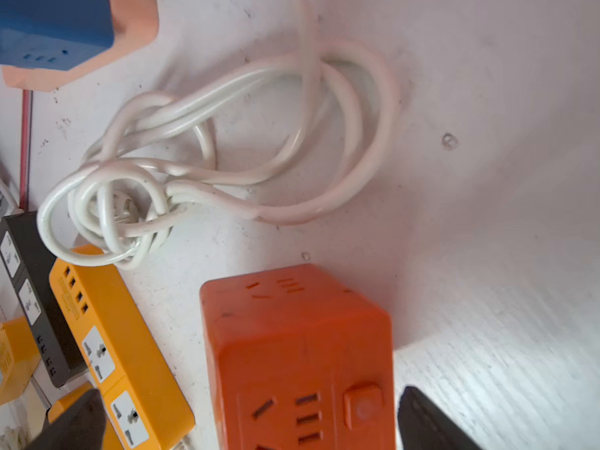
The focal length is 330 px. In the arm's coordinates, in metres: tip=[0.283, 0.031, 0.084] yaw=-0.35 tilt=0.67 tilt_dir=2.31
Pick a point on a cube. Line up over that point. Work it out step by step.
Cube: at (301, 383)
Where the gripper would land: (263, 398)
Error right in the image: about 0.007 m
Error up in the image: about 0.002 m
Image right, in the arm's axes = (cos(yaw), sin(yaw)) = (cos(-0.35), sin(-0.35)) = (0.939, -0.343)
Image up, in the arm's axes = (-sin(yaw), cos(yaw)) = (0.343, 0.939)
Move = error right * image right + error up * image up = 0.007 * (0.939, -0.343) + 0.002 * (0.343, 0.939) = (0.007, -0.001) m
Goal = tip + move = (0.283, 0.031) + (0.007, -0.001) = (0.290, 0.030) m
Length of the move = sqrt(0.007^2 + (-0.001)^2) = 0.007 m
Lined up to begin with (within 0.02 m)? 0.007 < 0.02, so yes
